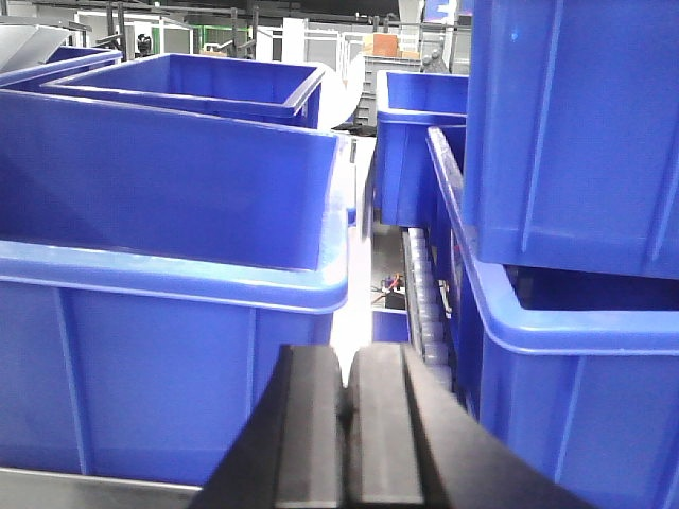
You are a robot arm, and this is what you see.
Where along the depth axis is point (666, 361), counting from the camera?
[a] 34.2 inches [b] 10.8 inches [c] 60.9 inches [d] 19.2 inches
b
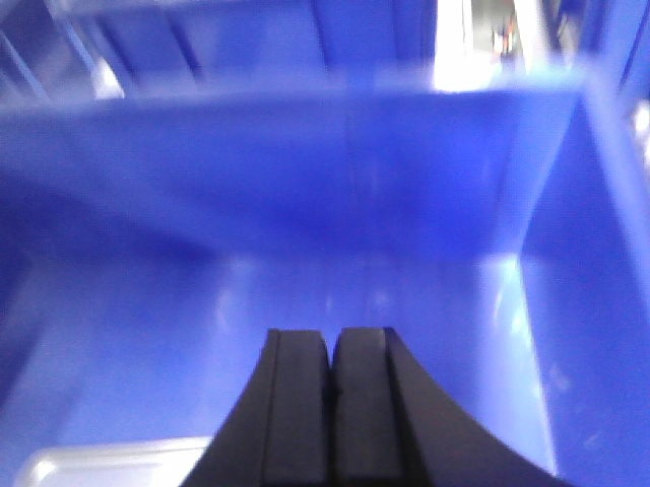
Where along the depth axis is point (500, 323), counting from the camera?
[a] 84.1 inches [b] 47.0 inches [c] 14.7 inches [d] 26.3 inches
c
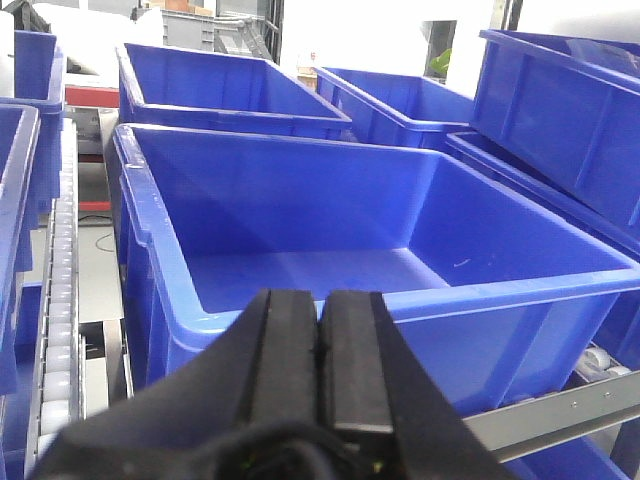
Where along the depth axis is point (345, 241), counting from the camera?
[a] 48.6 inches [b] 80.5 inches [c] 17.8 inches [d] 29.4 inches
d
